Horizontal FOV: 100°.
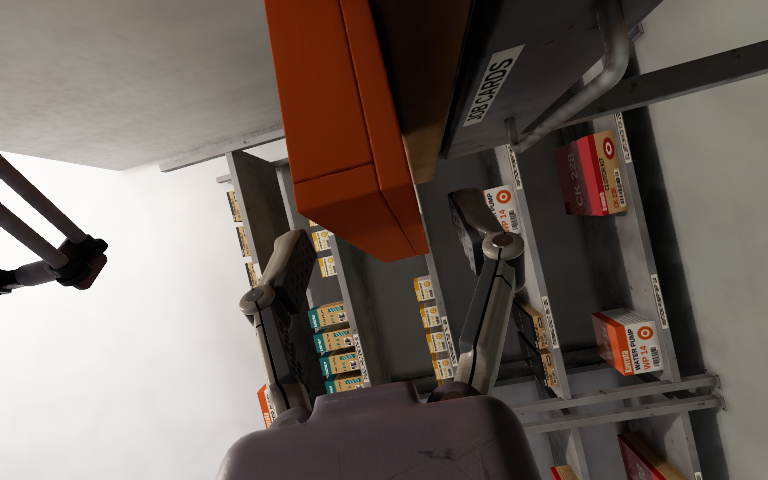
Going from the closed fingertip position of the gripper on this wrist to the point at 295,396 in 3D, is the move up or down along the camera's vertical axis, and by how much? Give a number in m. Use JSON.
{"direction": "down", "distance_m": 0.038}

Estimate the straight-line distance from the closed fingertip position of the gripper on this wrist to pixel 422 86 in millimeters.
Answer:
91

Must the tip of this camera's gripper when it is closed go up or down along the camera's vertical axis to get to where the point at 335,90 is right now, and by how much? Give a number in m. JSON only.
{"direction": "up", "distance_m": 0.045}

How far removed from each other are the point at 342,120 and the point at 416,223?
0.055 m

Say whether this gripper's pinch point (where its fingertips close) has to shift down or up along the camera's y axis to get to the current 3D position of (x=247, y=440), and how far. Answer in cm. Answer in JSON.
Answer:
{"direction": "down", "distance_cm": 3.6}

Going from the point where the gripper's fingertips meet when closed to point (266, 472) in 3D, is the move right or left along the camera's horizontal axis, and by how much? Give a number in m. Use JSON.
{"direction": "left", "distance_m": 0.017}

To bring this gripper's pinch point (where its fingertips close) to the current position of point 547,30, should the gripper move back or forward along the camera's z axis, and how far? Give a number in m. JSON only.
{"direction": "forward", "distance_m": 0.044}

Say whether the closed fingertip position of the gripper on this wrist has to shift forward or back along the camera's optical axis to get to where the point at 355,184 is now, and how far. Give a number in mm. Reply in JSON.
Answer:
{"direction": "back", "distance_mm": 39}

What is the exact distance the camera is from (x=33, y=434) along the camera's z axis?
6.638ft

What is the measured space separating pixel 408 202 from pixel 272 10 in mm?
77

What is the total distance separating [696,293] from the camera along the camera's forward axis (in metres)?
1.144

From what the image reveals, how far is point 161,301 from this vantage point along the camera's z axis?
73.57 inches

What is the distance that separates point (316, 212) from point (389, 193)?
2.2 cm

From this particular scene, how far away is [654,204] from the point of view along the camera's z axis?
1.245 meters

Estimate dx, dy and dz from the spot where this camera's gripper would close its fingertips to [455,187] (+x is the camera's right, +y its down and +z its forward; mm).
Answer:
(365, -267, 1507)

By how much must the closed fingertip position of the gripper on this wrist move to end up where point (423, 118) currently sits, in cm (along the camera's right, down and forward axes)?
(2.9, -8.3, 8.9)

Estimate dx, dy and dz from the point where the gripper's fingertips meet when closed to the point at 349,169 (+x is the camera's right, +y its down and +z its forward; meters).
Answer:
(-0.008, -0.020, -0.037)

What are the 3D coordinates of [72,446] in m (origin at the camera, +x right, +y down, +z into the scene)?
(-1.926, 1.277, 1.993)

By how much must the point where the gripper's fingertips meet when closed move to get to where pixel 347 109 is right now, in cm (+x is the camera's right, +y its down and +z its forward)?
(-0.9, -3.8, -3.5)

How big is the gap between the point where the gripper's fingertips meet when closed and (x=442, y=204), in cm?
156.0
